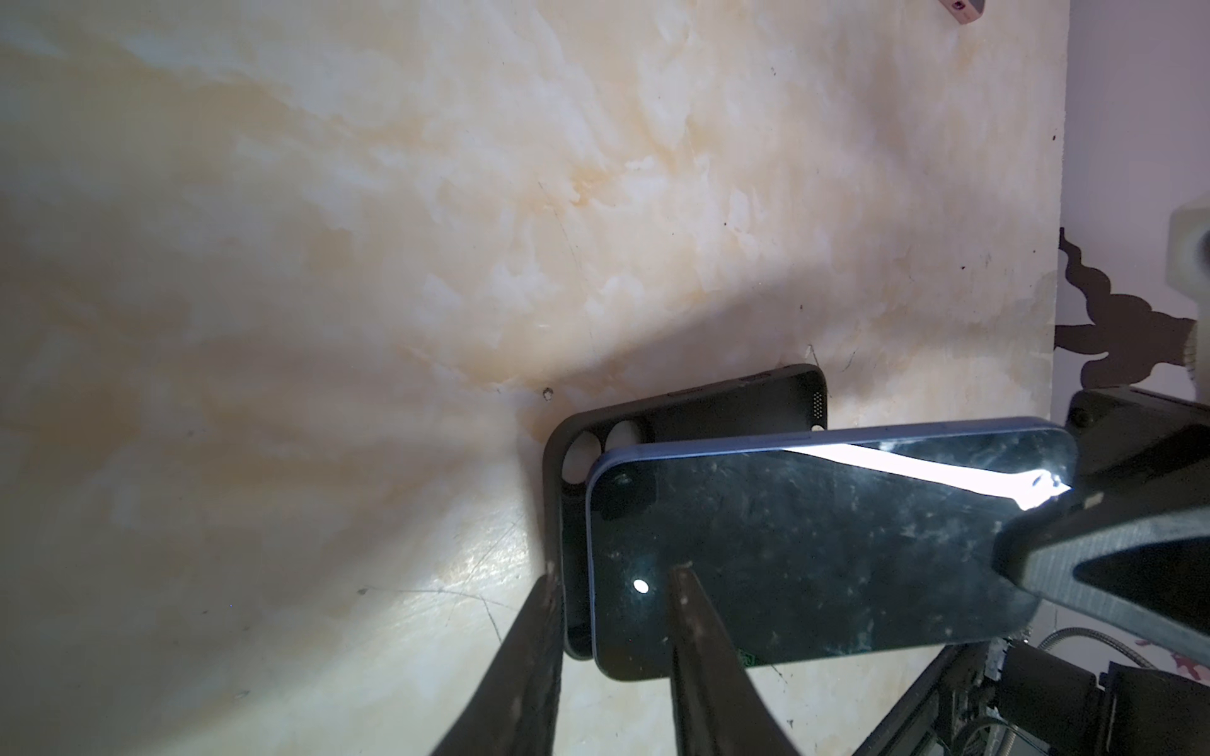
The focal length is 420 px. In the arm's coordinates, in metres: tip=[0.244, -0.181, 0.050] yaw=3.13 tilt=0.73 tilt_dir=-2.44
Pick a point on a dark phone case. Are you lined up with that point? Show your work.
Dark phone case: pixel (775, 400)
Where the gripper would land if it went straight down: (530, 537)
Gap right in the picture ≈ 0.116 m
Gap up in the picture ≈ 0.032 m
Picture right, in the arm's axes = (cos(yaw), sin(yaw)) = (cos(3.13), sin(3.13)) = (-1.000, 0.012)
Picture up, in the arm's axes = (-sin(yaw), cos(yaw)) = (-0.012, -1.000)
Move = gap right * picture right + gap up * picture up = 0.116 * (-1.000, 0.012) + 0.032 * (-0.012, -1.000) = (-0.116, -0.031) m
Target = tip + move = (0.244, -0.181) + (-0.116, -0.031) = (0.128, -0.212) m
Length of the move = sqrt((-0.116)^2 + (-0.031)^2) = 0.120 m
Lined up (within 0.02 m)? 0.120 >= 0.02, so no
